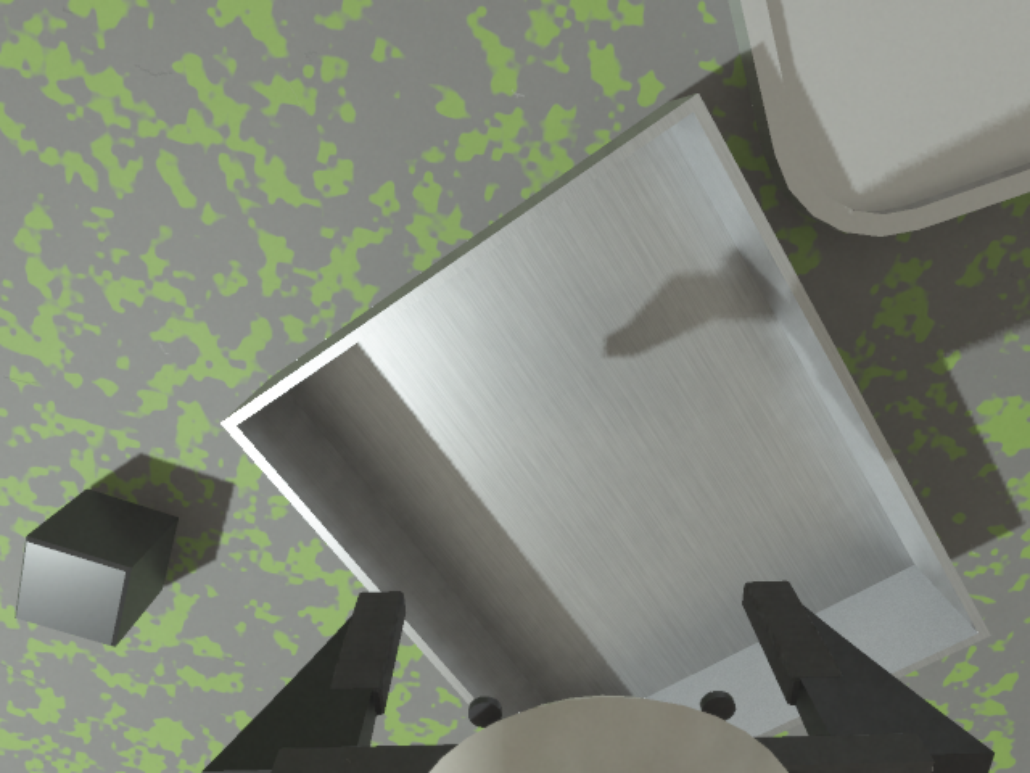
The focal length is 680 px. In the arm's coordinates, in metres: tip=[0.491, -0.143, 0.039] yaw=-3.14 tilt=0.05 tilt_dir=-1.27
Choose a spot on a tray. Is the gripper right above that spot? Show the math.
Tray: pixel (610, 448)
Going straight down, the gripper lands at: (557, 446)
Error right in the image ≈ 0.018 m
Error up in the image ≈ -0.002 m
Image right, in the arm's axes = (cos(yaw), sin(yaw)) = (cos(-3.14), sin(-3.14)) = (-1.000, -0.002)
Image up, in the arm's axes = (-sin(yaw), cos(yaw)) = (0.002, -1.000)
Move = error right × image right + error up × image up = 0.018 × (-1.000, -0.002) + (-0.002) × (0.002, -1.000) = (-0.018, 0.002) m
Goal = tip + move = (0.491, -0.143) + (-0.018, 0.002) = (0.473, -0.141) m
Length of the move = √((-0.018)² + 0.002²) = 0.018 m
Lined up (within 0.02 m)? 0.018 < 0.02, so yes
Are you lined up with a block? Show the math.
Block: pixel (95, 567)
Going straight down, the gripper lands at: (557, 446)
Error right in the image ≈ -0.149 m
Error up in the image ≈ -0.025 m
Image right, in the arm's axes = (cos(yaw), sin(yaw)) = (cos(-3.14), sin(-3.14)) = (-1.000, -0.002)
Image up, in the arm's axes = (-sin(yaw), cos(yaw)) = (0.002, -1.000)
Move = error right × image right + error up × image up = -0.149 × (-1.000, -0.002) + (-0.025) × (0.002, -1.000) = (0.149, 0.025) m
Goal = tip + move = (0.491, -0.143) + (0.149, 0.025) = (0.640, -0.118) m
Length of the move = √(0.149² + 0.025²) = 0.151 m
Lined up (within 0.02 m)? 0.151 ≥ 0.02, so no
